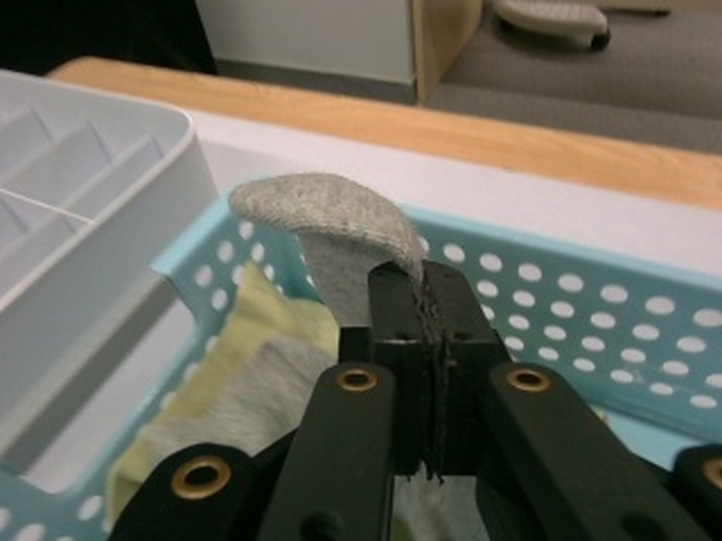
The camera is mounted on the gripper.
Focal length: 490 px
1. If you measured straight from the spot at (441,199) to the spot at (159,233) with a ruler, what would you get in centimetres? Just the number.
17.3
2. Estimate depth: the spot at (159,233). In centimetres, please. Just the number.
26.1
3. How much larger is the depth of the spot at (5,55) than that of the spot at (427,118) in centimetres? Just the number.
76.3
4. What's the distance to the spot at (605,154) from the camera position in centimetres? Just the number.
36.0
